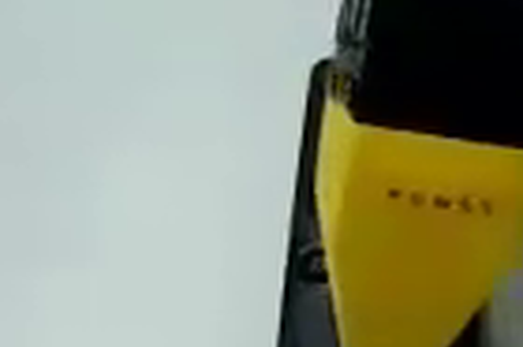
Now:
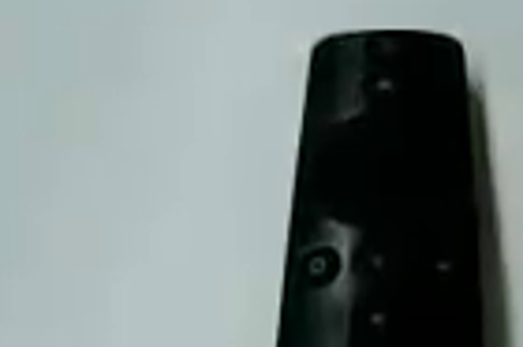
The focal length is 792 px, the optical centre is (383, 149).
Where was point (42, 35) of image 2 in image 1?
out of view
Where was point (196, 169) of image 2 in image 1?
out of view
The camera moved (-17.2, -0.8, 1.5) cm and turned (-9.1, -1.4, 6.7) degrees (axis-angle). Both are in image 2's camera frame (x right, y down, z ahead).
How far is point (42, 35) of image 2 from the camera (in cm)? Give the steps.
Match in image 1: out of view, so can't triangulate
Depth by eye: about 22.6 cm
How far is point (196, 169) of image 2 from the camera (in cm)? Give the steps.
Match in image 1: out of view, so can't triangulate
Depth by eye: about 18.9 cm
